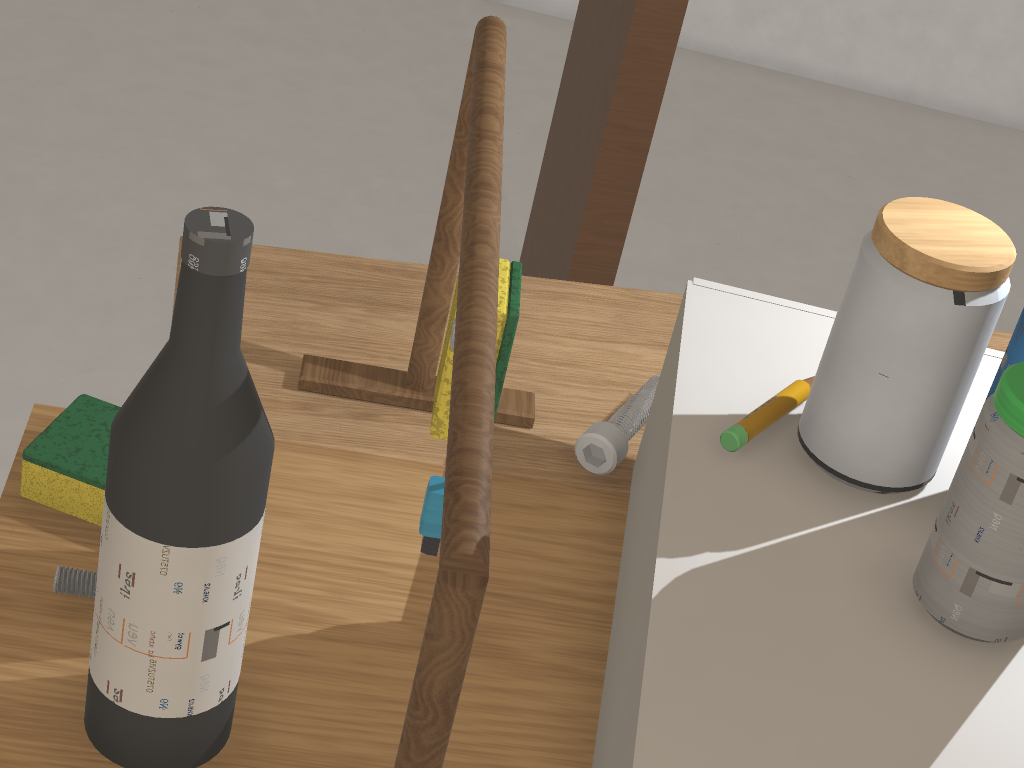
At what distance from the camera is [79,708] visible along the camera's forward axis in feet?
3.16

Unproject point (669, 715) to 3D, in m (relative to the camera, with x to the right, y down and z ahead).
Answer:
(0.071, 0.148, 0.829)

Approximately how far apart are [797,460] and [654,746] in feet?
0.83

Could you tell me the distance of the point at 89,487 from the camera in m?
1.07

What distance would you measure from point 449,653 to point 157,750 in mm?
287

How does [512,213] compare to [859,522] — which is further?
[512,213]

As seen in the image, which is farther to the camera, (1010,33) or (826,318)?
(1010,33)

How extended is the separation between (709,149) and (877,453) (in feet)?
8.99

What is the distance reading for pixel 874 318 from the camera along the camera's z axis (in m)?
0.95

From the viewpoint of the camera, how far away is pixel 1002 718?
2.861 feet

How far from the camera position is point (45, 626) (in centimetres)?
100.7

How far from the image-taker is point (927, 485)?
1.02m

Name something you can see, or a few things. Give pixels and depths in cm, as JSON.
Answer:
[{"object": "plug", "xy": [432, 516], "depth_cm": 79.3}, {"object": "jar", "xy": [906, 344], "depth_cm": 94.7}]

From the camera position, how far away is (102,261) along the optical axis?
114.43 inches

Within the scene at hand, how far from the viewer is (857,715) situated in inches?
33.62

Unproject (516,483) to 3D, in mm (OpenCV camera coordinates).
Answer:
(3, 64, 1197)

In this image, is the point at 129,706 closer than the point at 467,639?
No

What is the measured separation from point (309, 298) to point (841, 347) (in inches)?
18.93
